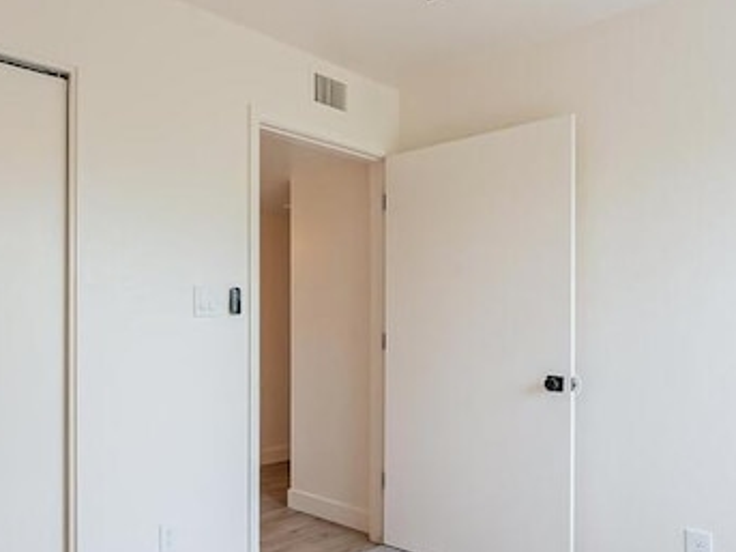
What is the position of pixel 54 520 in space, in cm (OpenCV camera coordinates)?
(-109, 86, 203)

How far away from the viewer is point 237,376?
2.66 meters

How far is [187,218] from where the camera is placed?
2471 millimetres

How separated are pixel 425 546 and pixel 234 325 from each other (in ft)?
5.01

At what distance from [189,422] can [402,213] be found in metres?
1.56

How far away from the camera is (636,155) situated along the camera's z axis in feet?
9.44

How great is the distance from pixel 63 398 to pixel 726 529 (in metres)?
2.49

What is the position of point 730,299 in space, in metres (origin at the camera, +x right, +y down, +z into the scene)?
(1.30, 0.09, 2.65)

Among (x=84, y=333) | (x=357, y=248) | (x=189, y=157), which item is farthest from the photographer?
(x=357, y=248)

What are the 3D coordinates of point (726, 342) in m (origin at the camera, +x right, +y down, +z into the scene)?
(1.29, 0.25, 2.66)

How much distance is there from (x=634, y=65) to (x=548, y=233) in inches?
29.2

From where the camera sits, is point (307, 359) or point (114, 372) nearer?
point (114, 372)

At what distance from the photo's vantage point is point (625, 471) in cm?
284

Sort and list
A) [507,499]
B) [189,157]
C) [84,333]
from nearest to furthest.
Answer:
1. [84,333]
2. [189,157]
3. [507,499]

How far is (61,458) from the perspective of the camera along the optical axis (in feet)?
6.74

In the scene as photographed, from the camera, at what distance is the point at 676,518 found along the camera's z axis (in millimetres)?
2729

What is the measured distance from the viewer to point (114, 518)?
7.12ft

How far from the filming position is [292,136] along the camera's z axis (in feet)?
9.82

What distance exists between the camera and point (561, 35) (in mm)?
3081

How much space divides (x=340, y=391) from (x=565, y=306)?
1.45m

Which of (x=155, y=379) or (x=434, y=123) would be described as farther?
(x=434, y=123)

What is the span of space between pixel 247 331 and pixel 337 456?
1.40 m

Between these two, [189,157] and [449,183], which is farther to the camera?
[449,183]
